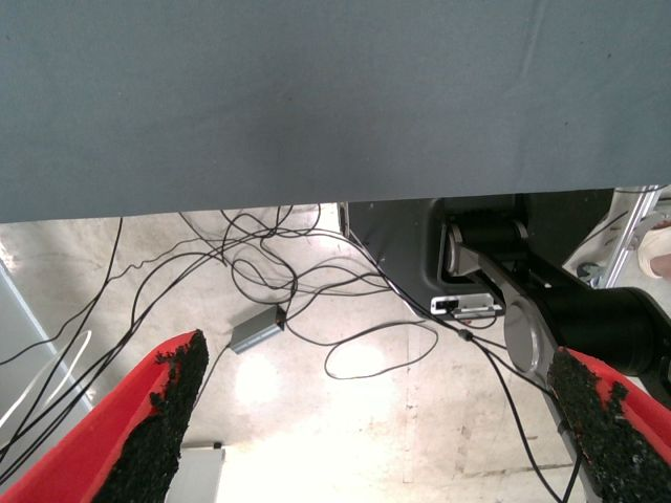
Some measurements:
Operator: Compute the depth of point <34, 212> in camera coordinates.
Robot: Roughly 24.8 cm from the viewpoint.
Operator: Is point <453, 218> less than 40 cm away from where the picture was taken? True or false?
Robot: false
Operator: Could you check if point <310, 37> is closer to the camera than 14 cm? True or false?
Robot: false
